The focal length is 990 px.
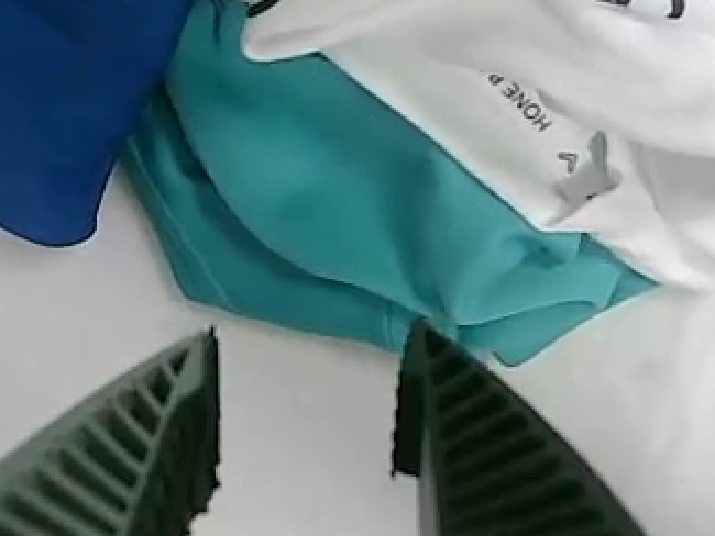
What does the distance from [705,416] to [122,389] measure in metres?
0.198

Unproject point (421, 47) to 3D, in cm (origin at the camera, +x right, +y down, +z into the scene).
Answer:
(1.4, -4.7, 21.1)

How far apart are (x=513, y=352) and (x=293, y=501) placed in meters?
0.083

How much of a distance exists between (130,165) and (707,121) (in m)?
0.164

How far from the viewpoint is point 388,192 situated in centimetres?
24.8

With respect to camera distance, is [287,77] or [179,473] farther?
[287,77]

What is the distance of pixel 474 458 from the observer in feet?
0.338

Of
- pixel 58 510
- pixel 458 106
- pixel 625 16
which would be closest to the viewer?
pixel 58 510

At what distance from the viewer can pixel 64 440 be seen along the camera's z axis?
0.344 ft

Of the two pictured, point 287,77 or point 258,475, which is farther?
point 258,475

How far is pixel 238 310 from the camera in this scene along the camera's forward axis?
0.938 ft

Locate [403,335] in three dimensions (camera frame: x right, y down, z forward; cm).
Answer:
(1.2, 1.7, 26.4)

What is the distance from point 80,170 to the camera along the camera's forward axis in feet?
0.845

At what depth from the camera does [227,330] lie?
0.297 m

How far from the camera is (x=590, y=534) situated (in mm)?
93

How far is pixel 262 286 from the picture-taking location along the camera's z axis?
0.277 meters

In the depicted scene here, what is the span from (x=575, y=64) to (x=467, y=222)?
53mm

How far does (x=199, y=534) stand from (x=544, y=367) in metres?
0.117

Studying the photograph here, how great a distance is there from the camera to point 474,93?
8.84 inches

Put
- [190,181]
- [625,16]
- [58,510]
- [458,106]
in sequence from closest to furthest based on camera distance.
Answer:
[58,510] → [625,16] → [458,106] → [190,181]

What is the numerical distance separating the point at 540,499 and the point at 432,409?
0.019 m

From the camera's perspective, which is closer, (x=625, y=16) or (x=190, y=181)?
(x=625, y=16)

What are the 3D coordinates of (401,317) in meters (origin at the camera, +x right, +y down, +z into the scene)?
(0.011, 0.013, 0.262)
